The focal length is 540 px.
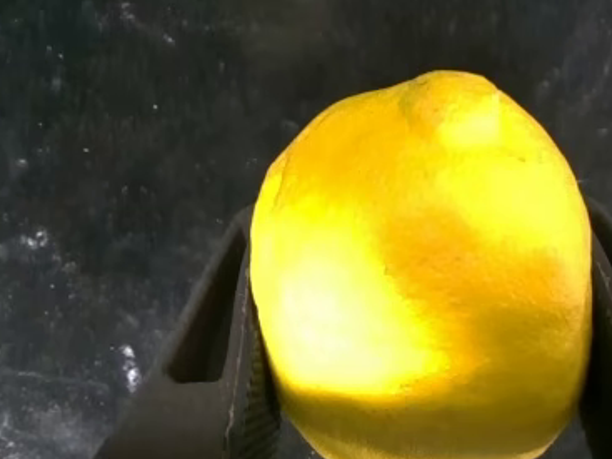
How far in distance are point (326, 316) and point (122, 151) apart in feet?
0.22

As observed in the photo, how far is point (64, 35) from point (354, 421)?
94 mm

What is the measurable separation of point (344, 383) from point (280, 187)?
0.03m

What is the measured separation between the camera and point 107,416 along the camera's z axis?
0.427 ft

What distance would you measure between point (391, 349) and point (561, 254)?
1.14 inches

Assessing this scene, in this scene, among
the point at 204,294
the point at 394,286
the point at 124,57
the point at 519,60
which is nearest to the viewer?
the point at 394,286

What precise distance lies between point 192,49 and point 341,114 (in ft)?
0.17

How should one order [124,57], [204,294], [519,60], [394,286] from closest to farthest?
[394,286], [204,294], [124,57], [519,60]

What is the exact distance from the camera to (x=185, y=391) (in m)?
0.08

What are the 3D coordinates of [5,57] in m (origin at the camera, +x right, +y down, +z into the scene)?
(-0.058, -0.034, 0.112)

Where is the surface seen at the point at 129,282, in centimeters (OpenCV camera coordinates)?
(-3.9, 1.2, 12.6)

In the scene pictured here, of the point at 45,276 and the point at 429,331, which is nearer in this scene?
the point at 429,331

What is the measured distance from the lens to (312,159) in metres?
0.08

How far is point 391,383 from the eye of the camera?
0.08 m

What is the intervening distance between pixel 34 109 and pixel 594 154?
0.488 ft

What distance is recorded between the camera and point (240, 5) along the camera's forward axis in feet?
0.40

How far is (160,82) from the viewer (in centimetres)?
12.0

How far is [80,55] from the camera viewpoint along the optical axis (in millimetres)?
115

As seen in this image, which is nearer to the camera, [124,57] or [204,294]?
[204,294]

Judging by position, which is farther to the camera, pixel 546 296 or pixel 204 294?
pixel 204 294

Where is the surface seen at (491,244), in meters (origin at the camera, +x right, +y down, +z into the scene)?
(0.026, 0.002, 0.072)

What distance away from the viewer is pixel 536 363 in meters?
0.08

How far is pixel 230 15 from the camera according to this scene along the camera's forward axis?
121mm
